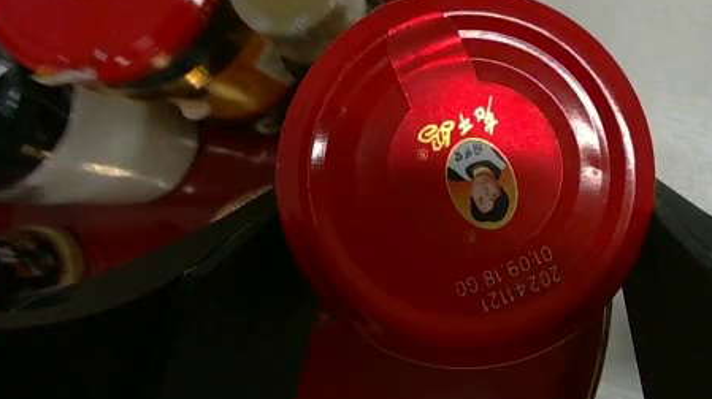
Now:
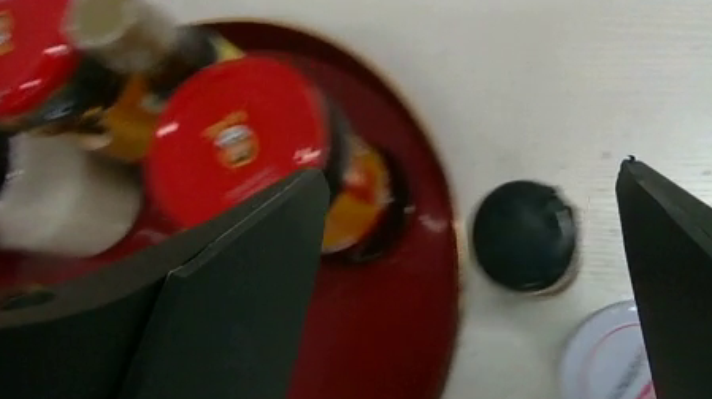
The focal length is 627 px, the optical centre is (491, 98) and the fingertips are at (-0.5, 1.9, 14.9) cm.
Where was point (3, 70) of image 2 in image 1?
[104, 17]
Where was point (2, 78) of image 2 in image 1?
[101, 29]
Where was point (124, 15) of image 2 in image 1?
out of view
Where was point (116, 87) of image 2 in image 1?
[238, 47]
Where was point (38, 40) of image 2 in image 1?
out of view
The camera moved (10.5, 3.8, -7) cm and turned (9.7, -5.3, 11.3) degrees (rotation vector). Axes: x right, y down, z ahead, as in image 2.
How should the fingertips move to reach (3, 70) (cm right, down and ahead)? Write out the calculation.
Match in image 1: (104, 17)
Lens distortion: small
With the camera's turn undone = (104, 17) rotated by (-9.7, 5.3, -11.3) degrees = (181, 192)
Shift in x = 181 - 3 = 178 px
Pixels from centre = 181 - 491 = -310 px
Depth = (focal length * move right - pixels from centre * move ahead) / shift = (627 * 10.5 - (-310) * (-7)) / 178 = (6583.5 - 2170) / 178 = 4413.5 / 178 = 24.8 cm
Right of the camera ≈ -19.6 cm
Down from the camera ≈ -1.1 cm
Offset = (right, down, depth) - fingertips = (-19.6, -1.1, 24.8) - (-0.5, 1.9, 14.9) = (-19.1, -3.0, 9.9) cm
If I closed now, would that point be between the fingertips? no
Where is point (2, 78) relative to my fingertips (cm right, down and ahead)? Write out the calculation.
Match in image 1: (101, 29)
Lens distortion: small
With the camera's turn undone = (101, 29) rotated by (-9.7, 5.3, -11.3) degrees = (180, 204)
Shift in x = 180 - 2 = 178 px
Pixels from centre = 180 - 491 = -311 px
Depth = (focal length * move right - pixels from centre * move ahead) / shift = (627 * 10.5 - (-311) * (-7)) / 178 = (6583.5 - 2177) / 178 = 4406.5 / 178 = 24.8 cm
Right of the camera ≈ -19.7 cm
Down from the camera ≈ -0.8 cm
Offset = (right, down, depth) - fingertips = (-19.7, -0.8, 24.8) - (-0.5, 1.9, 14.9) = (-19.2, -2.7, 9.9) cm
If I closed now, would that point be between the fingertips? no
